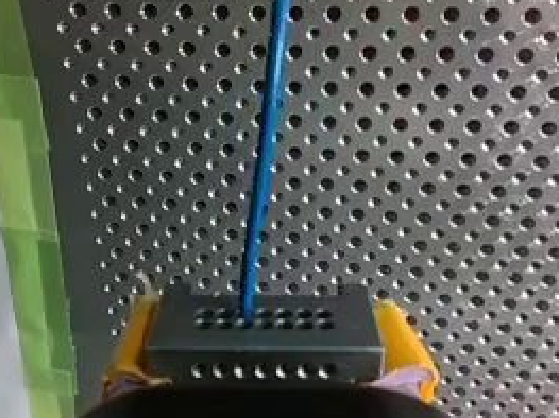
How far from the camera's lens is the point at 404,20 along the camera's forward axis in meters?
0.343

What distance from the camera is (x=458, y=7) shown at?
33.6 centimetres

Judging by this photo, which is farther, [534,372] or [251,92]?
[534,372]

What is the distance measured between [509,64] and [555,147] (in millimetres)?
58

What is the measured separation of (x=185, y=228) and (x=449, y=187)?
0.167m

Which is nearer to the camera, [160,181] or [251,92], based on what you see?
[251,92]

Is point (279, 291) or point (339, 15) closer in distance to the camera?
point (339, 15)

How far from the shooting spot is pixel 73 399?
1.666 feet

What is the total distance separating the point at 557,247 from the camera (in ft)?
1.302

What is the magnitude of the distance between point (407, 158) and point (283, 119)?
0.076 metres

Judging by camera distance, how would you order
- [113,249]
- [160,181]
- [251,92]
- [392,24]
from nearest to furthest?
[392,24] < [251,92] < [160,181] < [113,249]

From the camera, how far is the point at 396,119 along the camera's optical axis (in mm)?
372

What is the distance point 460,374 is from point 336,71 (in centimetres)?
23.7

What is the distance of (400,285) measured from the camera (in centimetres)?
42.6

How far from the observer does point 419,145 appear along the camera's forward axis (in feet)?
1.231

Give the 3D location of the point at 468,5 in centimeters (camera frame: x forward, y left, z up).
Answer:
(33.5, -9.6, 10.4)

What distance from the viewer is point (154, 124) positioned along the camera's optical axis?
0.383 meters

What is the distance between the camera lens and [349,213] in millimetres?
400

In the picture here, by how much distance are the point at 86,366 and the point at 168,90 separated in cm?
23.9

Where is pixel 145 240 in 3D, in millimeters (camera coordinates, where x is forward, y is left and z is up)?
(425, 90, -21)

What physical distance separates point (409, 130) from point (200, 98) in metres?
0.121

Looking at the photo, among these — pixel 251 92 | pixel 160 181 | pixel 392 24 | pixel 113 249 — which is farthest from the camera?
pixel 113 249

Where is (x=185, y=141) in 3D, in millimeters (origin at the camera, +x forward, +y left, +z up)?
(387, 57, 41)
